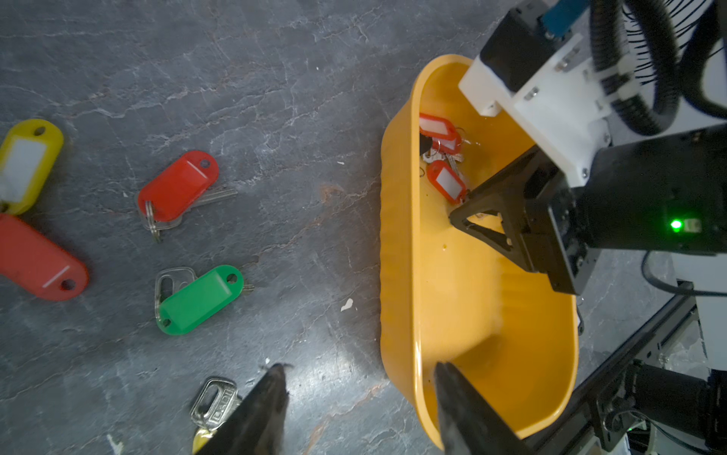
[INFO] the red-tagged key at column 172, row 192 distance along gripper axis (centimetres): 8.3
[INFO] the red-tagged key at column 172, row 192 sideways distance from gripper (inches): left: 4.4
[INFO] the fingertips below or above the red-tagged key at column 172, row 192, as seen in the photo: below
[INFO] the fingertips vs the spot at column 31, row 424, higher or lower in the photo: higher
